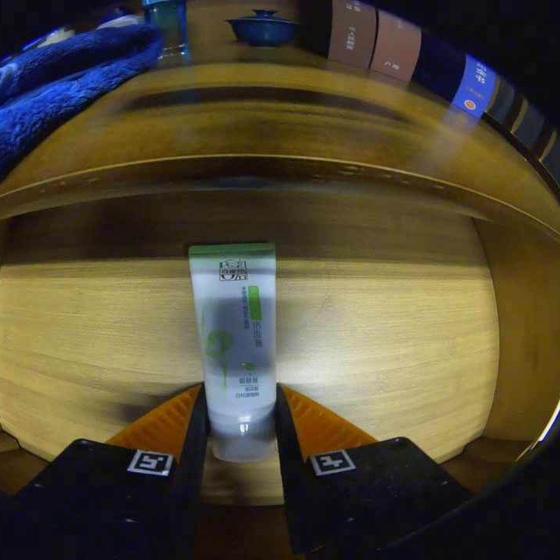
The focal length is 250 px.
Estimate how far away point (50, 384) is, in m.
0.145
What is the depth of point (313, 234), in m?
0.168
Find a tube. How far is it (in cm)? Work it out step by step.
Location: (246, 333)
Edge pixels: (201, 354), (275, 351)
Span in the image = √((275 - 201)² + (354 - 351)²) = 74 px
Actual span ≈ 3.8 cm
Depth = focal length × actual span / span in the image = 250 × 3.8 / 74 = 12.8 cm
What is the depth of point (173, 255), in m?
0.165
